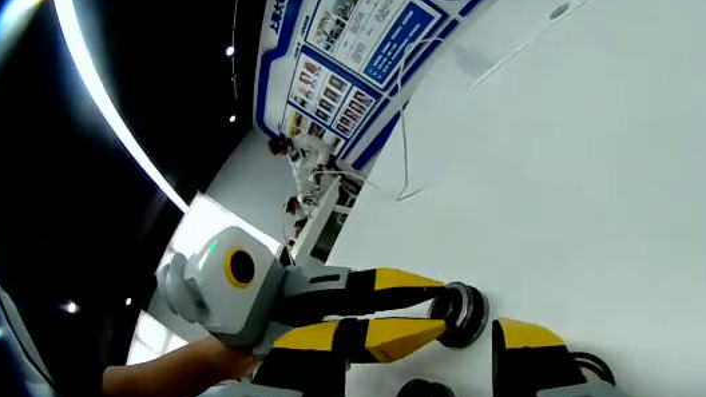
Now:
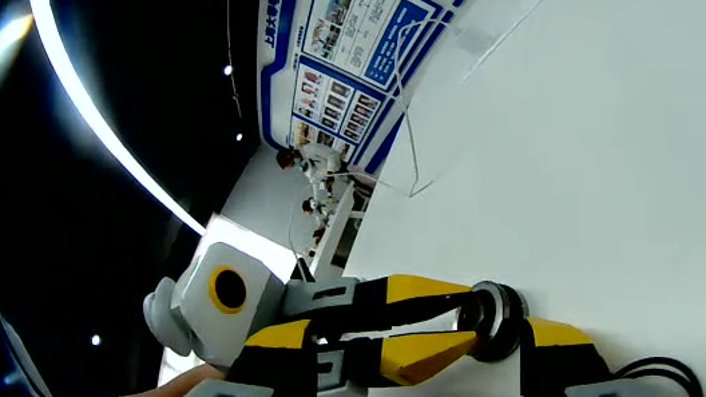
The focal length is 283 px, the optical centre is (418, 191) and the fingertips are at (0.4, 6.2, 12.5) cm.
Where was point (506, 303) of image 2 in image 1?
[471, 301]
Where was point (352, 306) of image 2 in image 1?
[344, 290]
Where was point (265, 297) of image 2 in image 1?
[269, 277]
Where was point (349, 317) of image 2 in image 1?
[341, 299]
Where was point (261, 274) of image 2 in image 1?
[267, 257]
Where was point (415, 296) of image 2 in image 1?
[398, 285]
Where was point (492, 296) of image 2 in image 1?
[461, 294]
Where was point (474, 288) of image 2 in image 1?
[446, 285]
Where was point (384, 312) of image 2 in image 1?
[372, 298]
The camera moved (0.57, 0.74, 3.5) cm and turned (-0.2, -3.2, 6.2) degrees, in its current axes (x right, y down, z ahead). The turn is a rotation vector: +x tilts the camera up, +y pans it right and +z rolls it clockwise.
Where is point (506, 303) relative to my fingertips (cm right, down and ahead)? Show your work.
Same point in image 1: (471, 301)
Lens distortion: too large to triangulate
Estimated depth ≈ 12.4 cm
Right of the camera ≈ 4.2 cm
Down from the camera ≈ 5.4 cm
Offset = (right, down, depth) − fingertips = (4.2, 5.4, 12.4) − (0.4, 6.2, 12.5) = (3.8, -0.8, -0.1) cm
Is that point where the fingertips would close? maybe
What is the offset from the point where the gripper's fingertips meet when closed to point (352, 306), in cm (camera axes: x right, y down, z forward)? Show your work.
Same point in image 1: (344, 290)
Lens distortion: small
With the camera's turn undone = (344, 290) rotated by (0.2, 3.2, -6.2) degrees = (372, 294)
Shift in x = 372 − 352 = 20 px
Pixels from centre = 372 − 418 = -46 px
Depth = (focal length × move right − pixels from centre × move ahead) ÷ shift = (283 × 0.57 − (-46) × 3.5) ÷ 20 = (161.31 − (-161)) ÷ 20 = 322.31 ÷ 20 = 16.1 cm
Right of the camera ≈ -4.1 cm
Down from the camera ≈ 7.1 cm
Offset = (right, down, depth) − fingertips = (-4.1, 7.1, 16.1) − (0.4, 6.2, 12.5) = (-4.5, 0.9, 3.6) cm
Is that point where the fingertips would close? no
